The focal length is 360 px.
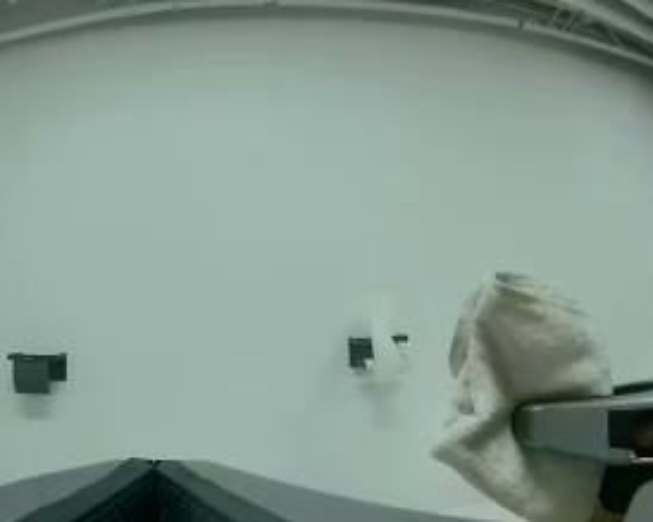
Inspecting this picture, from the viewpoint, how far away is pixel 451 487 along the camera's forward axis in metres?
1.401

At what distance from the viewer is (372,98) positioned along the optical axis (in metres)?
1.580

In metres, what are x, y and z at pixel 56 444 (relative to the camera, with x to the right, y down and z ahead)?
(-0.878, 0.673, 0.915)

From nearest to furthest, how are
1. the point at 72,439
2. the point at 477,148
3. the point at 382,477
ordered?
the point at 72,439 → the point at 382,477 → the point at 477,148

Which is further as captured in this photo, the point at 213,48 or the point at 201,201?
the point at 213,48

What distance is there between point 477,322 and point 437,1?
2.111 m

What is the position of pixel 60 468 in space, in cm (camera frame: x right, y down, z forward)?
(-85.2, 76.1, 90.2)

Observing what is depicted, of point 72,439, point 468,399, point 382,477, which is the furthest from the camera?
point 382,477

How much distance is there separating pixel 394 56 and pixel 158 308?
1.540 metres

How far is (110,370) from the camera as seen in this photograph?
3.410 feet

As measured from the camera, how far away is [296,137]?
1.432 meters

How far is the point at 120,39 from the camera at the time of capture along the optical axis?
4.287 feet

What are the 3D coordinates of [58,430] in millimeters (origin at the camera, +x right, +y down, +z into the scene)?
(-874, 618, 929)

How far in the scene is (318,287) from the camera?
1340mm

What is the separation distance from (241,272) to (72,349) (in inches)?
26.54

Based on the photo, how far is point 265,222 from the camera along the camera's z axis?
4.336ft

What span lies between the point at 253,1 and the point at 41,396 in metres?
1.877

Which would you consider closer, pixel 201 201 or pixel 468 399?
pixel 468 399

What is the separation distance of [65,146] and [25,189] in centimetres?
24.7

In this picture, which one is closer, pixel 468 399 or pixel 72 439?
pixel 468 399

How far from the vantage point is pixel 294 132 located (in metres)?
1.433

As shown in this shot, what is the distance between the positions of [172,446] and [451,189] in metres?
1.470

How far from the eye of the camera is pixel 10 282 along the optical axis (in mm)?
960
